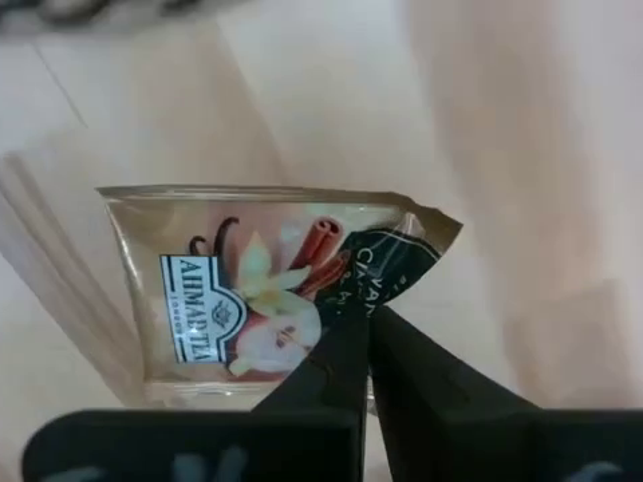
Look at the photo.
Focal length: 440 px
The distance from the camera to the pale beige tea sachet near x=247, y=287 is 0.107m.
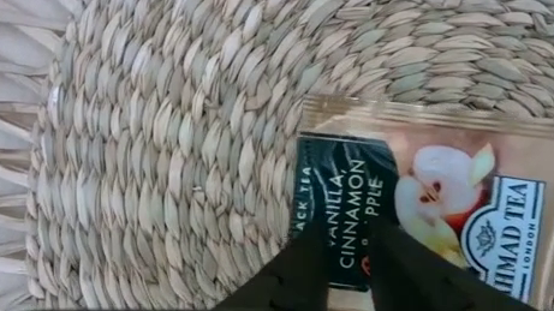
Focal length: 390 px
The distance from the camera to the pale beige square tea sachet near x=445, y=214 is 0.107m.
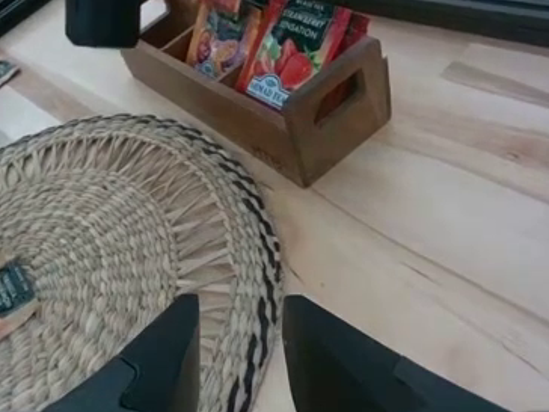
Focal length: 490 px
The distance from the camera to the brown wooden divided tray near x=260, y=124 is 0.302m.
